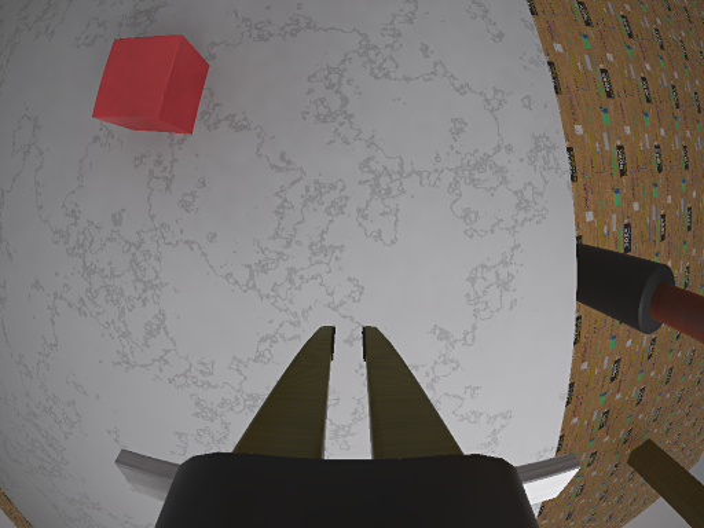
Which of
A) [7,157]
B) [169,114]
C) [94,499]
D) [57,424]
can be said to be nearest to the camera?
[169,114]

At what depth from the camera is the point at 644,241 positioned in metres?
1.198

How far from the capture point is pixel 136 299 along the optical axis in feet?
0.789

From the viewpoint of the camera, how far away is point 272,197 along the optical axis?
0.235 metres

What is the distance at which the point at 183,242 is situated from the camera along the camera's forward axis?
0.235 metres

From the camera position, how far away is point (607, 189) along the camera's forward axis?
1123 millimetres

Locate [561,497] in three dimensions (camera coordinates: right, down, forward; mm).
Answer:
(1492, 1659, 1555)

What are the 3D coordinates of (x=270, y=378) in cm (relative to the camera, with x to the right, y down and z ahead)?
(-7.1, 9.9, 26.4)

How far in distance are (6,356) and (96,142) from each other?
32.0 centimetres

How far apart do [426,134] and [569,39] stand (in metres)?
1.480

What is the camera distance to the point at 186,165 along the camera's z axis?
224 millimetres

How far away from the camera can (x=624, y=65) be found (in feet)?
3.308

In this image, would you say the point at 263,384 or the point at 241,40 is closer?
the point at 241,40

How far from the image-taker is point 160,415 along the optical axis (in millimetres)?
265

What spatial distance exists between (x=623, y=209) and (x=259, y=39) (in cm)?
165.5

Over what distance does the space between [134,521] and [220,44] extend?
0.614 metres
